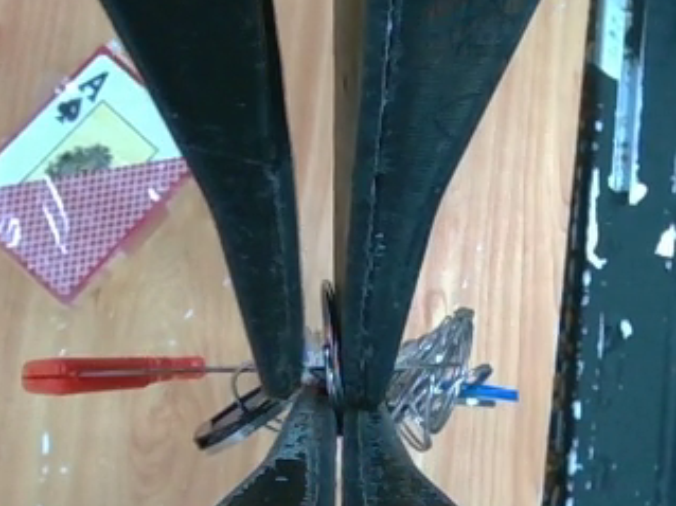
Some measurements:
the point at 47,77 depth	0.401 m
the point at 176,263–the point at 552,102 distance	0.184 m
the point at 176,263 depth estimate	0.393 m
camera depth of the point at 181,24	0.088 m
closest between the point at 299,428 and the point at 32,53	The point at 299,428
